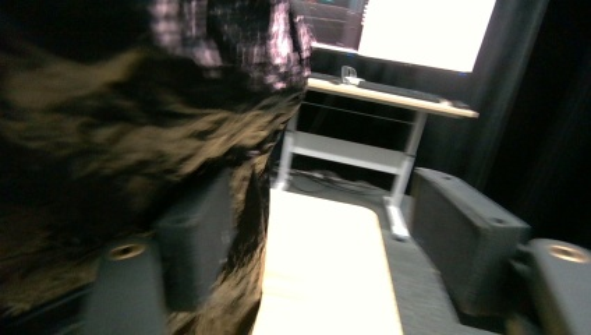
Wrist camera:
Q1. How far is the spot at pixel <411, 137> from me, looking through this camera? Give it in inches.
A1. The depth is 68.5 in.

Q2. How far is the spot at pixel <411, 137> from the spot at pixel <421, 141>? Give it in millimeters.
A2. Estimated: 262 mm.

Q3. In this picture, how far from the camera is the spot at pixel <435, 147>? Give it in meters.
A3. It's 1.950 m away.

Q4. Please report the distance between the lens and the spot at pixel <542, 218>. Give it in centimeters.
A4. It's roughly 104.1 cm from the lens.

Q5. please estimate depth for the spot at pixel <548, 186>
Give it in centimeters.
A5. Roughly 100.8 cm.

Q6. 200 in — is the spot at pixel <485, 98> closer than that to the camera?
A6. yes

